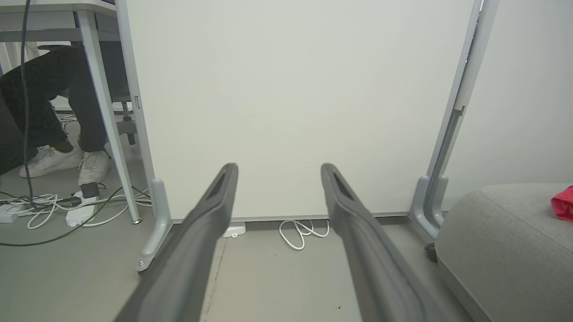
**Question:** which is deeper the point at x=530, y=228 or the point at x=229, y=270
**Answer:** the point at x=229, y=270

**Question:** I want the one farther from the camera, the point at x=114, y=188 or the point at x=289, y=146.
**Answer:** the point at x=114, y=188

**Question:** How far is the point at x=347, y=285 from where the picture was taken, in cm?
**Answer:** 64.8 centimetres

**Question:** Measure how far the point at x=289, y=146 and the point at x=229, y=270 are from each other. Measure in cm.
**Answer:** 44.1 centimetres

